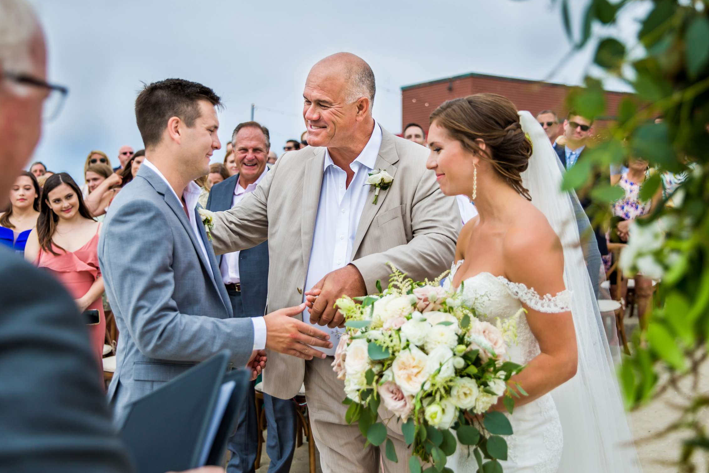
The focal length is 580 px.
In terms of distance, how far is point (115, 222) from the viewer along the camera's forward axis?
2272 millimetres

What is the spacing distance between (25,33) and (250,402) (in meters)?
4.28

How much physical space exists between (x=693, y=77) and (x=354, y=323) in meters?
1.52

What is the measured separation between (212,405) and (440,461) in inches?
41.0

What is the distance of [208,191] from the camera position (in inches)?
260

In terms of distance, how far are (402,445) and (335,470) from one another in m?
0.42

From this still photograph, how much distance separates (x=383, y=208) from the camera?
3007 mm

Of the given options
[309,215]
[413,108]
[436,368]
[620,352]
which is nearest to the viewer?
[436,368]

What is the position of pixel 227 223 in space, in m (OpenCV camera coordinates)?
(-0.74, -0.07, 3.35)

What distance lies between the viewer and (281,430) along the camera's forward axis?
4498 millimetres

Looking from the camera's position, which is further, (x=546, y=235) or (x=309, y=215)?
(x=309, y=215)

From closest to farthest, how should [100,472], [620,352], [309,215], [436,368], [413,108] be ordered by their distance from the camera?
1. [100,472]
2. [436,368]
3. [309,215]
4. [620,352]
5. [413,108]

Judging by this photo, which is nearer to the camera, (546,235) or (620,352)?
(546,235)

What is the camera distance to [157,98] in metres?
2.67

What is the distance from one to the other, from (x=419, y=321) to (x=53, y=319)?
149 cm

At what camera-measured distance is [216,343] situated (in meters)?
2.35

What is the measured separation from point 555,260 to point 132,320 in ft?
5.50

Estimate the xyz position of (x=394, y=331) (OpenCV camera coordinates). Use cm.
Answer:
(14, 34, 208)

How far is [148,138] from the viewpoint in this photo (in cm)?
266

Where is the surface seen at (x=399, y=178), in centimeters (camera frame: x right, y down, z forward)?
(24, -30, 307)

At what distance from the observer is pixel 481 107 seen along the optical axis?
8.50 ft

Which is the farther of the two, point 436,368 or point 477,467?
point 477,467

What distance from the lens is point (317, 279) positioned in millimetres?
3072
